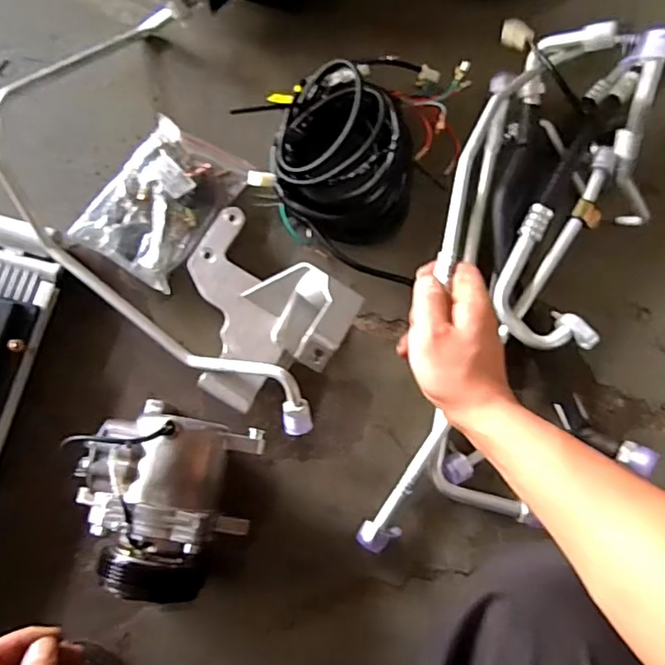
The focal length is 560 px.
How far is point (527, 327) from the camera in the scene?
580 mm

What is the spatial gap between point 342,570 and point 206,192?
0.431 metres

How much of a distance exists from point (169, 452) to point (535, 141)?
1.719 ft

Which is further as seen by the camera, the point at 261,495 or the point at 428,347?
the point at 261,495

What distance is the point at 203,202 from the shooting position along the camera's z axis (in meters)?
0.616

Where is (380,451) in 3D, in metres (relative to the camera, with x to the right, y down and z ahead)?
(0.052, 0.129, 0.604)

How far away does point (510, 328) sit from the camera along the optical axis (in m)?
0.583

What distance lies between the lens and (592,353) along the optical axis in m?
0.651

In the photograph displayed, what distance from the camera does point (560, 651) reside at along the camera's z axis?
339 millimetres

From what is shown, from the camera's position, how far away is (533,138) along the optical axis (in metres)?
0.649

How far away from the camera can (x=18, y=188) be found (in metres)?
0.552

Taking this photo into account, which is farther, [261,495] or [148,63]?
[148,63]

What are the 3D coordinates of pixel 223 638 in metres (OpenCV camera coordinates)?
(-0.110, 0.307, 0.555)

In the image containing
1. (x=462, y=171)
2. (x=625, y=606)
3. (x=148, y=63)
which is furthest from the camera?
(x=148, y=63)

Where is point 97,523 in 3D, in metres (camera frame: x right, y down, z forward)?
(-0.207, 0.168, 0.486)

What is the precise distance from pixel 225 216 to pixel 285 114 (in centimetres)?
13.6

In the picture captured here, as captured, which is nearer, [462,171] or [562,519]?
[562,519]

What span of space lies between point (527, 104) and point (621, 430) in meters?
0.371

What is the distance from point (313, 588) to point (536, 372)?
0.329m

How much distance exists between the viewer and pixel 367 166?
593mm

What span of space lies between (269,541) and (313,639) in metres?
0.107

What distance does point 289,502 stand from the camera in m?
0.585

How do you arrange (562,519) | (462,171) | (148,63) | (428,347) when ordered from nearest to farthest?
(562,519) → (428,347) → (462,171) → (148,63)
